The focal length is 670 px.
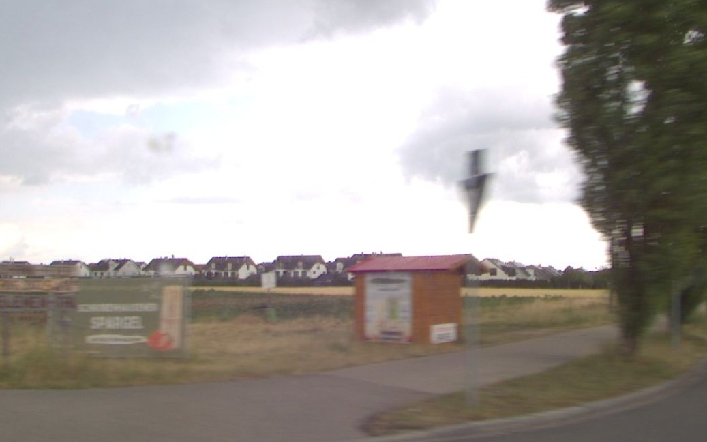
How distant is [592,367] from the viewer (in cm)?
1249

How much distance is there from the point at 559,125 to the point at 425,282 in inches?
228

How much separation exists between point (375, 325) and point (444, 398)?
9.40 metres

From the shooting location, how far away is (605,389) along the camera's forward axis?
10643 millimetres

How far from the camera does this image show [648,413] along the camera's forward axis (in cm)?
892

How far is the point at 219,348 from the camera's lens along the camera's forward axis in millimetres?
19290

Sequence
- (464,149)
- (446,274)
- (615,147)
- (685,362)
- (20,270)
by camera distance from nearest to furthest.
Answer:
(464,149) → (20,270) → (615,147) → (685,362) → (446,274)

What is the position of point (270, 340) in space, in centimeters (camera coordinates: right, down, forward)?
(-282, 385, 2222)

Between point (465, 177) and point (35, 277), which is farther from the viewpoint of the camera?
point (35, 277)

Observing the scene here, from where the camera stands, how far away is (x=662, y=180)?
40.9ft

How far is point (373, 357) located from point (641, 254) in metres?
5.87

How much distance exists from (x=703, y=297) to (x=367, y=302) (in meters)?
9.18

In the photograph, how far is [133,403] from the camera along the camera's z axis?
8504 millimetres

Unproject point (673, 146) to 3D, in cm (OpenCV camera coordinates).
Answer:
(599, -131, 1304)

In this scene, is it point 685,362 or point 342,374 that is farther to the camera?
point 685,362

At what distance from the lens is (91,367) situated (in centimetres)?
1088

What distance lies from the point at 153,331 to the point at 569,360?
9.00m

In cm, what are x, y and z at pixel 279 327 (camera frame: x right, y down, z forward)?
(-316, 435, 2788)

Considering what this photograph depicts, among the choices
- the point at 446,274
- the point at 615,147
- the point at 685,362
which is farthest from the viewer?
the point at 446,274

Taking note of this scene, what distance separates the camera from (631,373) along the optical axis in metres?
11.9

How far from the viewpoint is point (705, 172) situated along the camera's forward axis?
12.6m

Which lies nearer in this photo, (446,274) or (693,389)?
(693,389)

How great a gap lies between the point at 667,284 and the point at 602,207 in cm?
181
